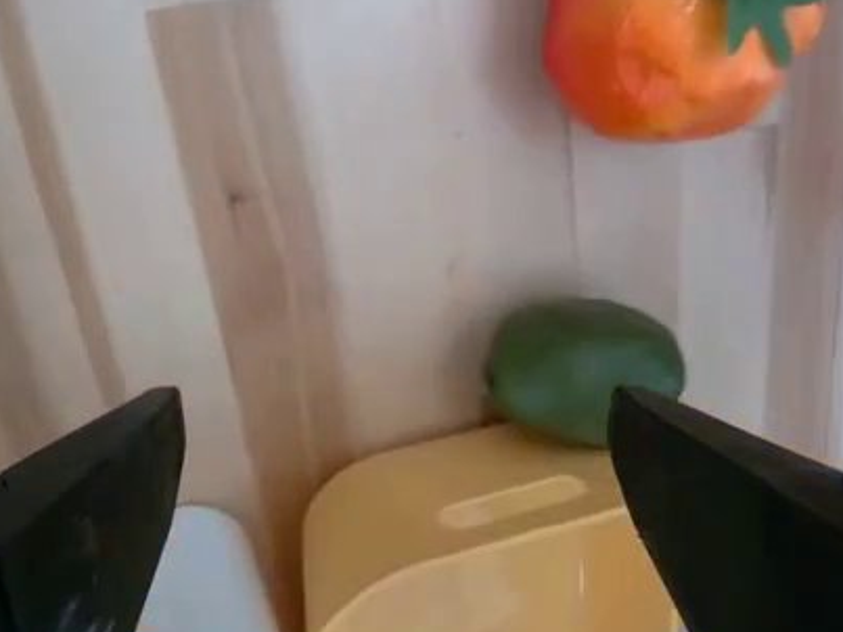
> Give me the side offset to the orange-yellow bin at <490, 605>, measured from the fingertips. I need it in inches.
2.2 in right.
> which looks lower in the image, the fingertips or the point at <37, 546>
The point at <37, 546>.
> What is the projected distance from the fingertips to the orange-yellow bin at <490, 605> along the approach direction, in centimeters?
13.2 cm.
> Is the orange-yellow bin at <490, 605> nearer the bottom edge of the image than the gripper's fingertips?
Yes.
